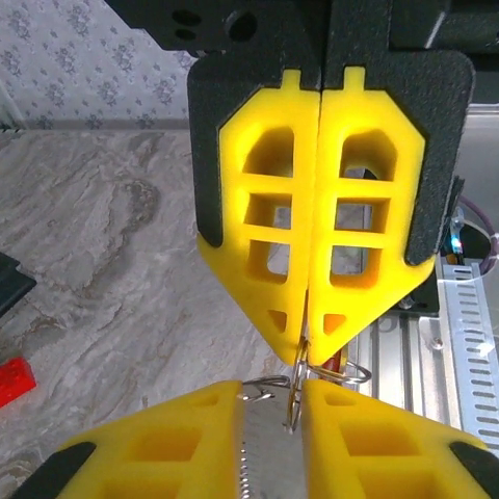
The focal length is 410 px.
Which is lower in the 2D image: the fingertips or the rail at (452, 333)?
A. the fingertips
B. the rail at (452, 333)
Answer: A
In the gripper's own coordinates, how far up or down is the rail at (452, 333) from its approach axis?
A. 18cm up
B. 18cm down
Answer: B
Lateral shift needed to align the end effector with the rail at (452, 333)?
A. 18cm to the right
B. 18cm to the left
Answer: A
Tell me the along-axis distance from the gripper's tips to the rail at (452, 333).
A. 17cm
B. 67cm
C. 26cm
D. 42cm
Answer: C
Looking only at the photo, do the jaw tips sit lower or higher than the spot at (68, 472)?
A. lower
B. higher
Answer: B
